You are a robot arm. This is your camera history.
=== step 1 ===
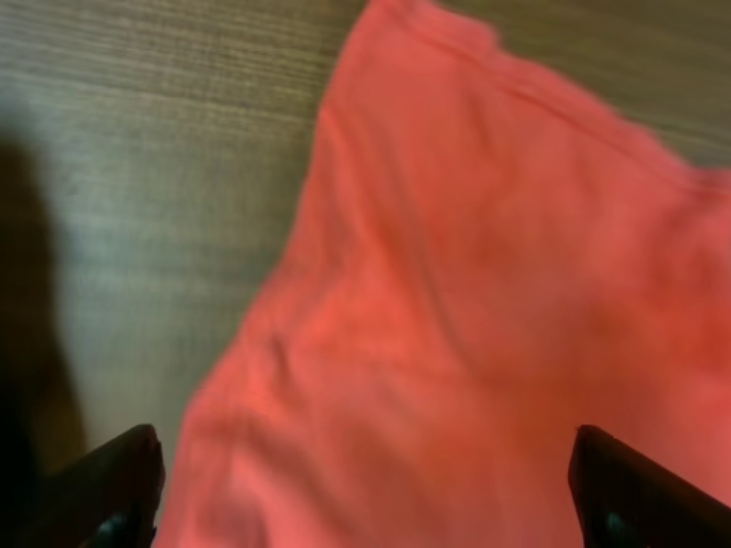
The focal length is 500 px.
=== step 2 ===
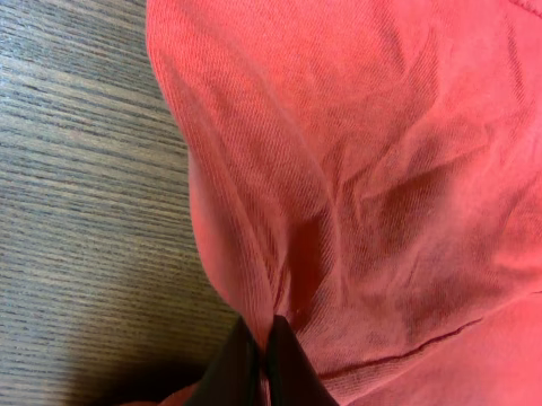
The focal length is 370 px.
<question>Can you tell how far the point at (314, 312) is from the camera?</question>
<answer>In this image, the depth of the point at (314, 312) is roughly 12.5 cm.</answer>
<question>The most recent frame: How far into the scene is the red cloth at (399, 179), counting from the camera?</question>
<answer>In camera coordinates, the red cloth at (399, 179) has a depth of 12.5 cm.</answer>
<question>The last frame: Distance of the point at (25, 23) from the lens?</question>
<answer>From the lens, the point at (25, 23) is about 8.8 cm away.</answer>
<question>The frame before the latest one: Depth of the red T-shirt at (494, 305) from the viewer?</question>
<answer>By my estimate, the red T-shirt at (494, 305) is 20.4 cm from the camera.</answer>
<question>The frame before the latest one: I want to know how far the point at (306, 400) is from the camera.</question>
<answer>Along the camera's viewing axis, the point at (306, 400) is 19.1 cm out.</answer>
